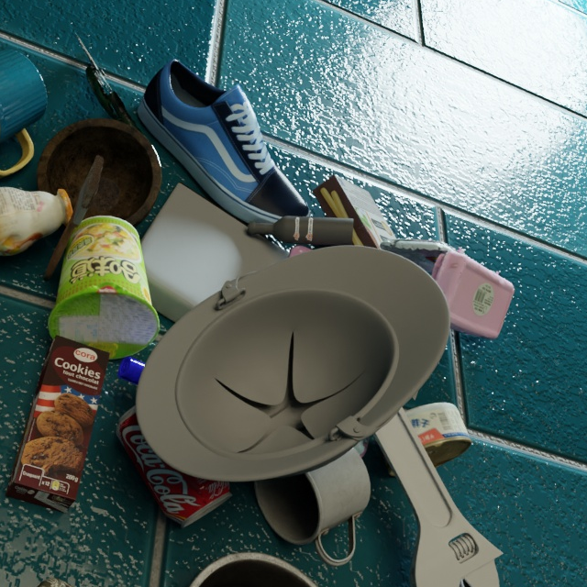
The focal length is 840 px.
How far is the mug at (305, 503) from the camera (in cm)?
74.4
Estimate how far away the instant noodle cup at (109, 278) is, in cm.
77.6
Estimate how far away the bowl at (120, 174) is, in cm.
84.7
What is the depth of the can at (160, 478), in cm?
72.1
